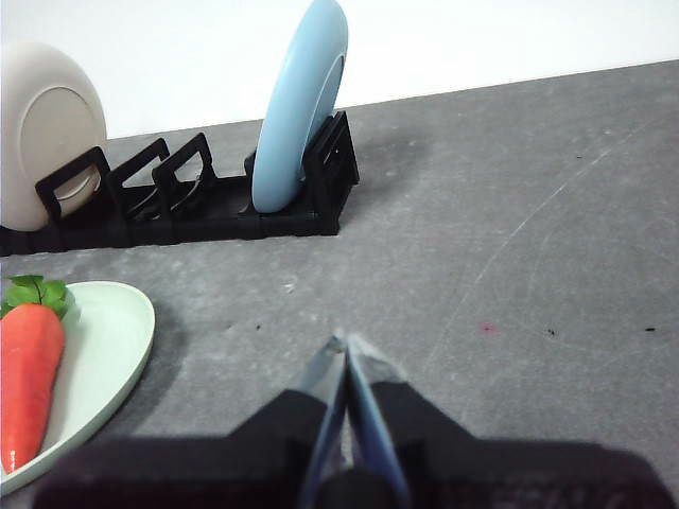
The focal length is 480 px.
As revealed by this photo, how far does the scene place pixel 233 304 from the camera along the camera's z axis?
0.374 meters

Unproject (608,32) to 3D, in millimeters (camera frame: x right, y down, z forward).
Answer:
(351, -298, 646)

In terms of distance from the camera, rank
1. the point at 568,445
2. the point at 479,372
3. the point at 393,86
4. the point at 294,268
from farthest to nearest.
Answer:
the point at 393,86 > the point at 294,268 > the point at 479,372 > the point at 568,445

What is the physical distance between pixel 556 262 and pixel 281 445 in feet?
1.053

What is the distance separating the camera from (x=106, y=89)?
0.837 metres

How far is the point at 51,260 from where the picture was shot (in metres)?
0.502

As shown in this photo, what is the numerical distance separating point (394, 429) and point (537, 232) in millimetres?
325

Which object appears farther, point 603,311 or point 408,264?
point 408,264

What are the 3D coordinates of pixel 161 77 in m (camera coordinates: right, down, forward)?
(-0.314, -0.296, 0.810)

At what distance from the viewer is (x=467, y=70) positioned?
71.0 centimetres

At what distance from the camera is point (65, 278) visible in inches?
18.25

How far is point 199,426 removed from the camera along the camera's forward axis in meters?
0.279

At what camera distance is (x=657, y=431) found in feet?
0.730

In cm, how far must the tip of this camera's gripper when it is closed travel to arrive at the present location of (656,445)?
17.3

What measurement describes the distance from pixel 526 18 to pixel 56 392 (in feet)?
2.274

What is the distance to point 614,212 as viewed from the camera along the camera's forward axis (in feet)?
1.224

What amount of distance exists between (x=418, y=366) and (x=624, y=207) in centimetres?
22.2

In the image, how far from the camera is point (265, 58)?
0.761 meters

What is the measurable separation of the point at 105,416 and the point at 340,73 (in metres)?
0.340

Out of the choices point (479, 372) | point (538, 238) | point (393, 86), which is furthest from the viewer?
point (393, 86)

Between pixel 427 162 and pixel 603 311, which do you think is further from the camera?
pixel 427 162

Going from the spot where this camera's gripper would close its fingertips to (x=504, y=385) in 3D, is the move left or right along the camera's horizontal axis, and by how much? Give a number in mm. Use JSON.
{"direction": "right", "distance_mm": 85}

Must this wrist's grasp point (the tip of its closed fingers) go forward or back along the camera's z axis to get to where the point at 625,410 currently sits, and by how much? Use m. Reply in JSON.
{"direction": "forward", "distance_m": 0.100}

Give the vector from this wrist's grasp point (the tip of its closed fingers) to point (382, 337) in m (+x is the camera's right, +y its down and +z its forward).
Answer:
(0.022, 0.029, 0.176)

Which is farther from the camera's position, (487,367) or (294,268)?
(294,268)

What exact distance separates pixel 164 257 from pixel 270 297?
15.0cm

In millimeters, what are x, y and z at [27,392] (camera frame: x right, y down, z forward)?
(-197, 86, 294)
